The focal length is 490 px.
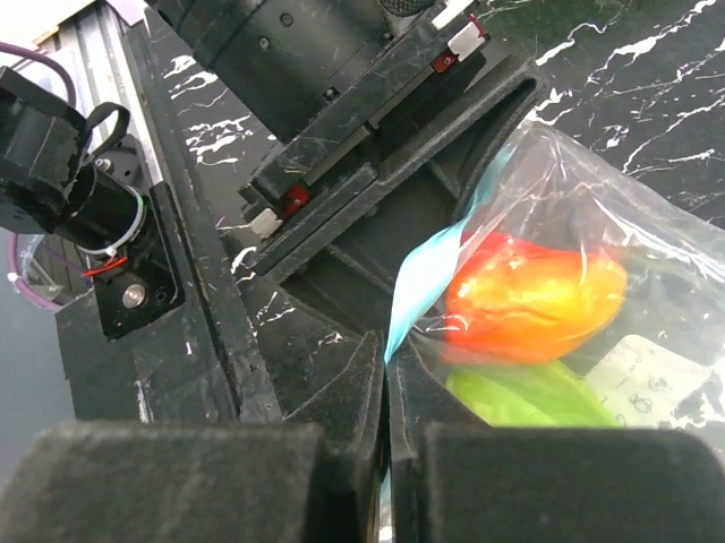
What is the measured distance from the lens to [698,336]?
26.2 centimetres

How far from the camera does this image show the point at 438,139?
0.442 ft

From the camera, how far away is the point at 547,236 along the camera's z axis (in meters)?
0.298

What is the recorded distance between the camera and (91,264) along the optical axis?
16.79 inches

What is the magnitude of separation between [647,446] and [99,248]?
0.439 metres

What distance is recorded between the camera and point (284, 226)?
155 mm

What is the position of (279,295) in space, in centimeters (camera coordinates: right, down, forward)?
(-6.0, 1.8, 36.2)

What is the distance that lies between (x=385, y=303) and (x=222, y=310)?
9.15 inches

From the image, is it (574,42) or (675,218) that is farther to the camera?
(574,42)

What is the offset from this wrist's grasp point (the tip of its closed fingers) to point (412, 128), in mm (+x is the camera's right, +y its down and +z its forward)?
(8, -64, 0)

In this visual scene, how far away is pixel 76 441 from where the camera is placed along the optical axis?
0.035 metres

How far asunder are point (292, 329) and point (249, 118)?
0.680 feet

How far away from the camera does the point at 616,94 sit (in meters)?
0.335

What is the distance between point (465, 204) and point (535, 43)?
0.293m

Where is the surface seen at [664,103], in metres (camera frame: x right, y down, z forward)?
(0.206, -0.115, 0.321)

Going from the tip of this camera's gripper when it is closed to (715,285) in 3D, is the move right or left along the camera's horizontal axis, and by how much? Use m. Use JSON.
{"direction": "right", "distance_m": 0.195}

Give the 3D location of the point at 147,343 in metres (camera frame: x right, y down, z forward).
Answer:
(-0.163, 0.055, 0.384)

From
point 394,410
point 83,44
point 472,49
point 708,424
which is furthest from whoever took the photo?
point 83,44

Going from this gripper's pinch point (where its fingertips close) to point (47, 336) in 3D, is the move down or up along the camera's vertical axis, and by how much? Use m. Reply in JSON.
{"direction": "down", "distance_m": 0.033}

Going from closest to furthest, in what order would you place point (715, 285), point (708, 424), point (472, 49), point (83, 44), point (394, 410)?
1. point (394, 410)
2. point (472, 49)
3. point (708, 424)
4. point (715, 285)
5. point (83, 44)

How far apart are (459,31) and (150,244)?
13.68 inches

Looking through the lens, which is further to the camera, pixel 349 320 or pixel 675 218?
pixel 675 218

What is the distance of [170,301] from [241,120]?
0.173 meters

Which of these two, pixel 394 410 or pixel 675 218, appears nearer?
pixel 394 410

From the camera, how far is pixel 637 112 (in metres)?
0.325

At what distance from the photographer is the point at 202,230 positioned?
414 mm

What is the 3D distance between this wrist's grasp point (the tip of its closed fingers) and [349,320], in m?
0.030
